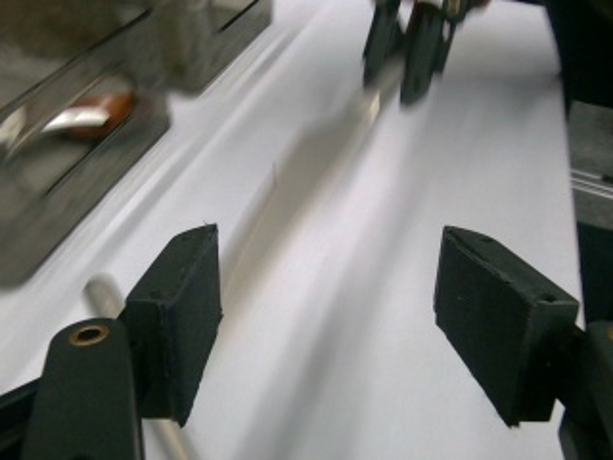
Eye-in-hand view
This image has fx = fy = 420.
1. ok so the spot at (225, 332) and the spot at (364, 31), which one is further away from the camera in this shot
spot at (364, 31)
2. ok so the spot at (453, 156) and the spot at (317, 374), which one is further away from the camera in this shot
spot at (453, 156)
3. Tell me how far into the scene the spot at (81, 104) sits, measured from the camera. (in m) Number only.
0.256
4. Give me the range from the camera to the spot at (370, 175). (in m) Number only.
0.263
